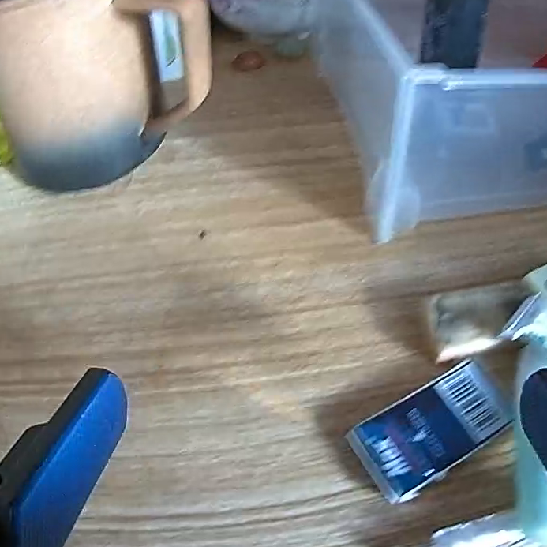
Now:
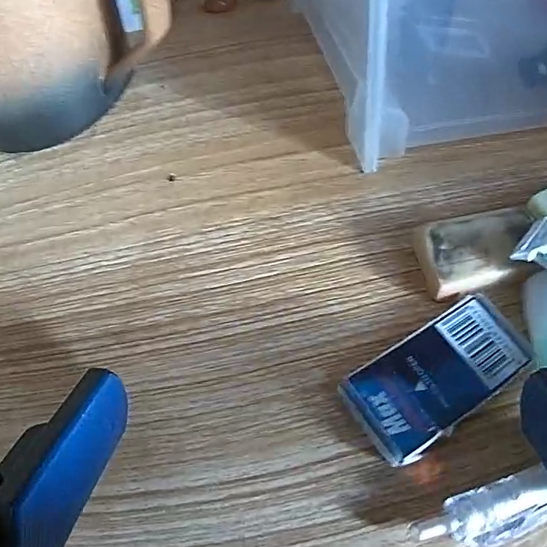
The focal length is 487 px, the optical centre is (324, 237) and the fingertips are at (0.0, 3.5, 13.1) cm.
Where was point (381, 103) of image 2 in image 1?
[399, 182]
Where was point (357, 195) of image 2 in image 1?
[371, 263]
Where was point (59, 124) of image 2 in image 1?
[99, 172]
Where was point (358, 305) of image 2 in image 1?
[368, 363]
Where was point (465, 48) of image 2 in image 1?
[476, 125]
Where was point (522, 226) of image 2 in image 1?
[515, 301]
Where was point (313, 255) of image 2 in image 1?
[330, 316]
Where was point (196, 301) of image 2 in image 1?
[225, 350]
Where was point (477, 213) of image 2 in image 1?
[477, 286]
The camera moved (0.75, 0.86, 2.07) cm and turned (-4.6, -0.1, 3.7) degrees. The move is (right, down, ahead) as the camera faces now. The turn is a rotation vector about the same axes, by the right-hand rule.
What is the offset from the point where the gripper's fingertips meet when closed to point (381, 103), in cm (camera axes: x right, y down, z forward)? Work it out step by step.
Match in image 1: (399, 182)
Lens distortion: too large to triangulate
Estimated depth ~ 15.5 cm
Right of the camera ~ 1.9 cm
Down from the camera ~ -4.4 cm
Offset = (right, down, depth) - fingertips = (1.9, -4.4, 15.5) - (0.0, 3.5, 13.1) = (1.9, -7.9, 2.4) cm
Between the fingers? no
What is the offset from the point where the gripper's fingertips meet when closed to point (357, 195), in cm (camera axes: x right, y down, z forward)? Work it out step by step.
Match in image 1: (371, 263)
Lens distortion: small
Without the rotation = (371, 263) rotated by (4.6, 0.1, -3.7) degrees = (372, 221)
Disparity in y = 221 - 195 = 26 px
Pixels from centre = 221 - 237 = -16 px
Depth = (focal length * move down - pixels from centre * move ahead) / disparity = (487 * 0.86 - (-16) * 2.07) / 26 = (418.82 - (-33.12)) / 26 = 451.94 / 26 = 17.4 cm
Right of the camera = (x - centre x) * depth / focal length = (357 - 324) * 17.4 / 487 = 1.2 cm
Down from the camera = (y - centre y) * depth / focal length = (195 - 237) * 17.4 / 487 = -1.5 cm
Offset = (right, down, depth) - fingertips = (1.2, -1.5, 17.4) - (0.0, 3.5, 13.1) = (1.2, -5.0, 4.3) cm
Between the fingers? no
